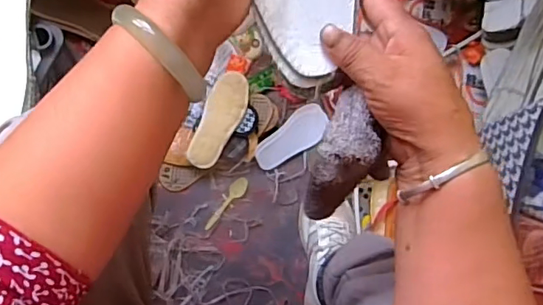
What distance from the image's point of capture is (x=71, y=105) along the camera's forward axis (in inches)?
10.98

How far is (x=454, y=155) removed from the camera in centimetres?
32.3

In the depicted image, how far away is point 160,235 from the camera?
795 mm

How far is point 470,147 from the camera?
1.067 feet

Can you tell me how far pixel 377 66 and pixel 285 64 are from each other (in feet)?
0.203

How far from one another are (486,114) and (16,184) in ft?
2.347

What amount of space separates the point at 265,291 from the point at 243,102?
32.3 centimetres

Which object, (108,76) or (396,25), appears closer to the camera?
(108,76)

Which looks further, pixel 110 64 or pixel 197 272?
pixel 197 272

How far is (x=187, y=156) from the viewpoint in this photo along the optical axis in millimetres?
807

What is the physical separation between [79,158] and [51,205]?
0.101 ft

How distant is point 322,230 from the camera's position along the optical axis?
803 mm

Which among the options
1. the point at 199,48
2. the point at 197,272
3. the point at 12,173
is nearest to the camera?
the point at 12,173

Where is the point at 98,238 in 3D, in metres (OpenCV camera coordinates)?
(-0.105, 0.052, 0.287)

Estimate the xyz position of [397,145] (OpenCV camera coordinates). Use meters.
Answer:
(0.084, -0.003, 0.345)

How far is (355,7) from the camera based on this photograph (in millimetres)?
354

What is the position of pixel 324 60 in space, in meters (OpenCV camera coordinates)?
(0.035, -0.062, 0.351)

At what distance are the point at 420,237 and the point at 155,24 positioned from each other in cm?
21.8

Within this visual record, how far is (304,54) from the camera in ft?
1.146

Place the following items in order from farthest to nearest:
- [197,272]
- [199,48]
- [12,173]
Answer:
[197,272]
[199,48]
[12,173]

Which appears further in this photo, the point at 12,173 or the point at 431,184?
the point at 431,184

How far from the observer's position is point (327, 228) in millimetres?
806

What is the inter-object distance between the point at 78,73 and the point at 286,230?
0.605 m
